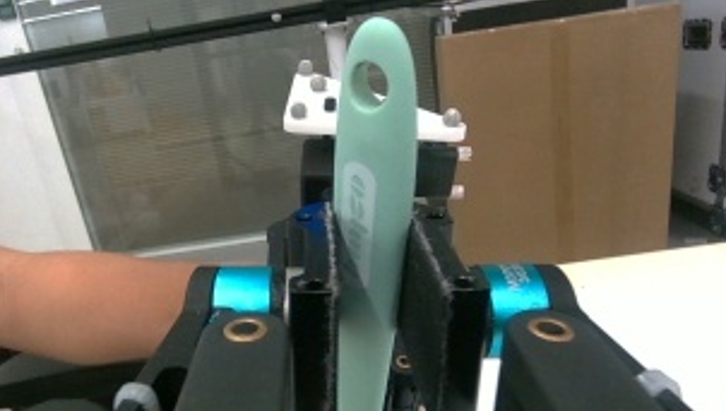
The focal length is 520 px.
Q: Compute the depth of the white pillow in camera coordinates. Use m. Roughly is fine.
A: I don't see any white pillow in this image.
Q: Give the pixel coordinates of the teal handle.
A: column 369, row 193
